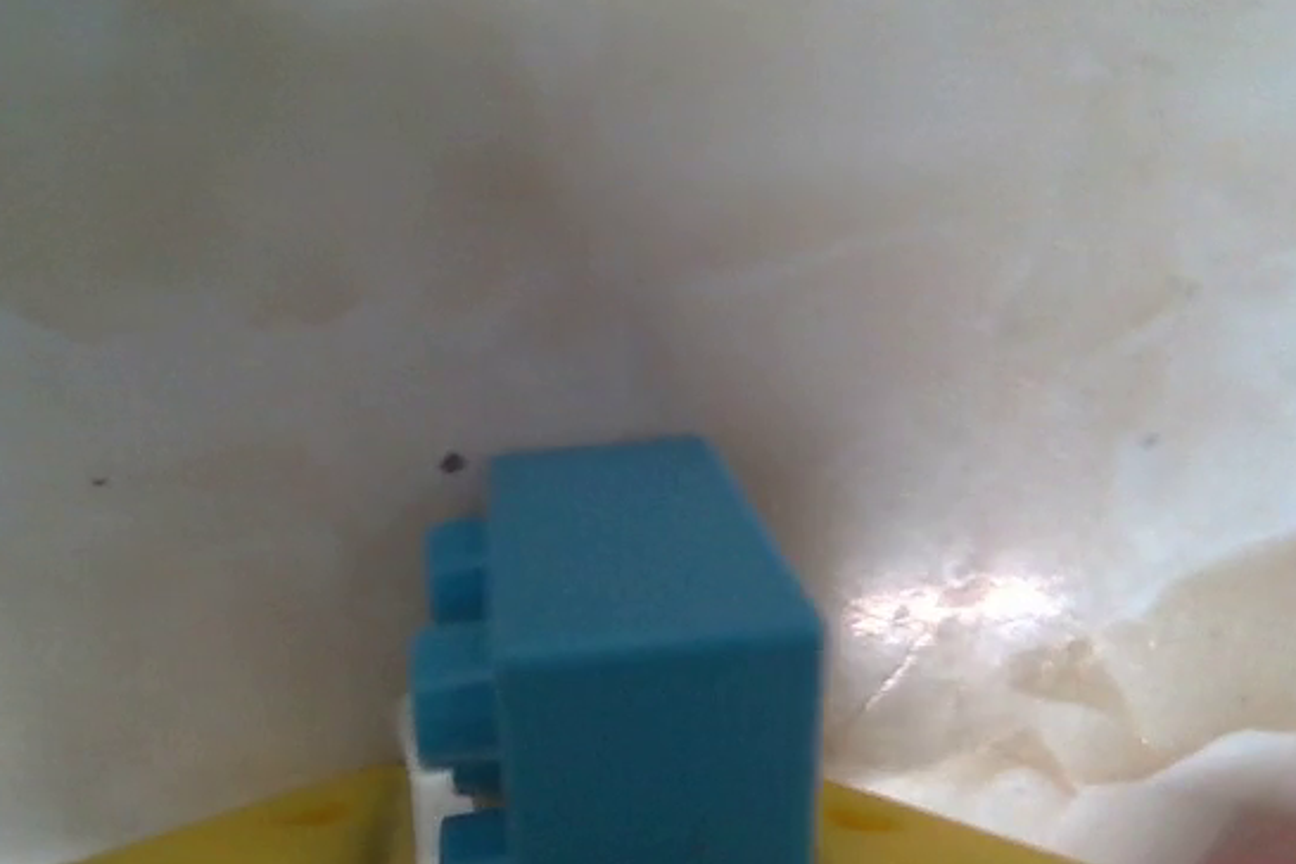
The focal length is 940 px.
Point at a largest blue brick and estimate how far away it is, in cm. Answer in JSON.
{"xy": [620, 665], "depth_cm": 5.3}
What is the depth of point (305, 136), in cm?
6.9
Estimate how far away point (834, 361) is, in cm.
8.0
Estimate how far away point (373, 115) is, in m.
0.069
